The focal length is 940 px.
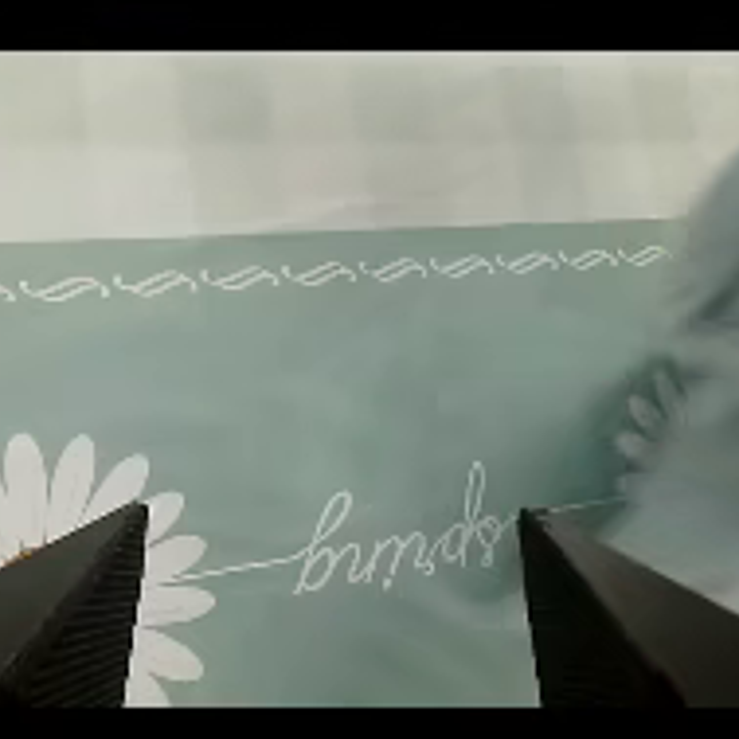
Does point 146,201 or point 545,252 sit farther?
point 545,252

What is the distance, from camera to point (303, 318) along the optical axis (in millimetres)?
387

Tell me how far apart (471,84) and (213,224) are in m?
0.146

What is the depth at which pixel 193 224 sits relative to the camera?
1.231 ft

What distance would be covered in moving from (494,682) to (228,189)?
23.2 cm

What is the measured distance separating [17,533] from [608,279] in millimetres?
287

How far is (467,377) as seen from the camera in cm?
41.2

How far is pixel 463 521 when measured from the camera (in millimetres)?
399

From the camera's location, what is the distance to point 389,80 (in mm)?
424

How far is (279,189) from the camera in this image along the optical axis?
39.3 cm

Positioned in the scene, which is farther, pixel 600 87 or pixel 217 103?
pixel 600 87

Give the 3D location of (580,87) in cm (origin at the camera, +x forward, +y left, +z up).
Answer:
(46.6, -10.3, 13.8)

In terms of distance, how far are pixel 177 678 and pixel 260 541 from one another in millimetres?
59

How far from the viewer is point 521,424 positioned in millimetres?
419

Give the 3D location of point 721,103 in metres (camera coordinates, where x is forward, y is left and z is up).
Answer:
(0.501, -0.184, 0.140)

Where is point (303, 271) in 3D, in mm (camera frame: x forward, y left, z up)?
(390, 28, 41)

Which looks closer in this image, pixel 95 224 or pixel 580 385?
pixel 95 224

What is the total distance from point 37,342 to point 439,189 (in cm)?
18.7

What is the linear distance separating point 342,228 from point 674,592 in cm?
32.0

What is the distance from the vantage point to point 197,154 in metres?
0.381

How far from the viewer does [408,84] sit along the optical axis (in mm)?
427
